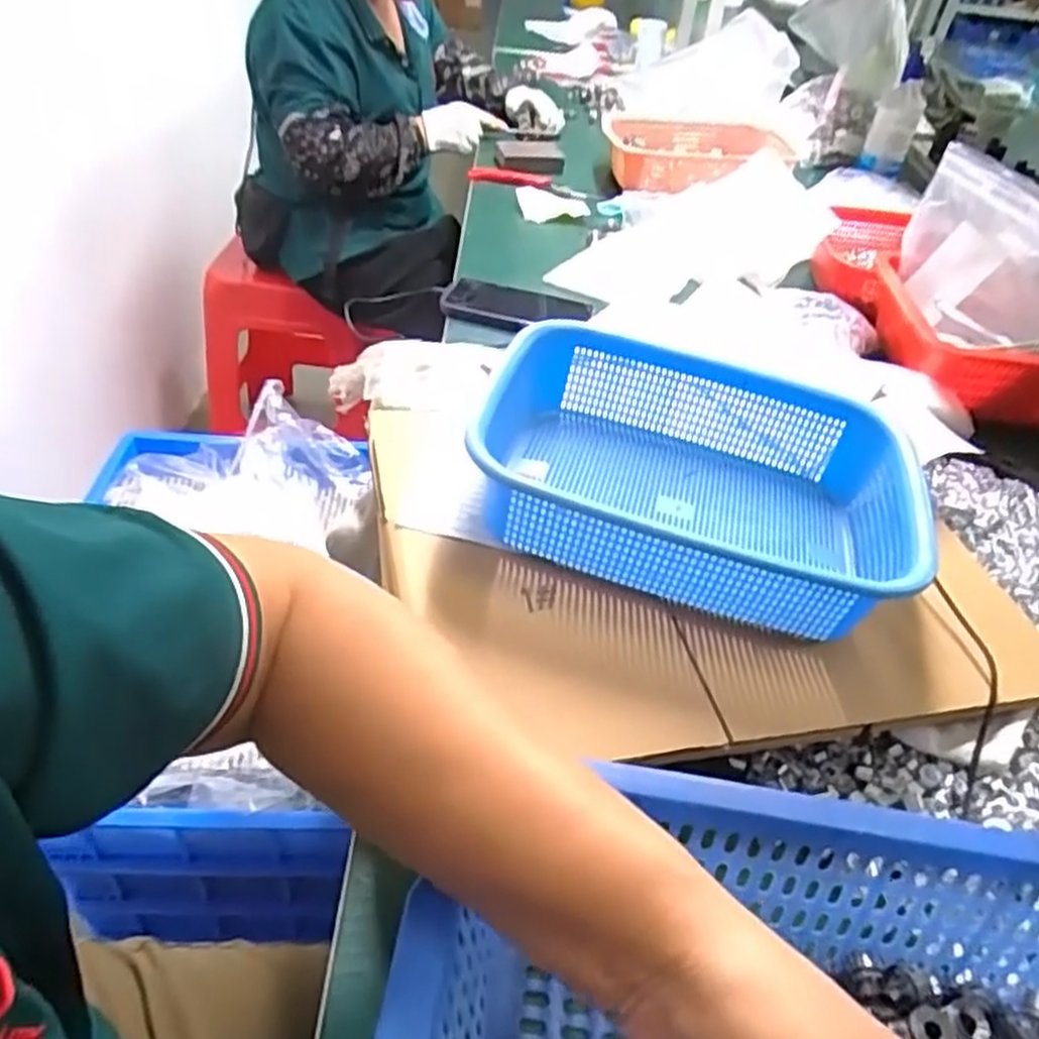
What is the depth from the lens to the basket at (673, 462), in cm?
53.2
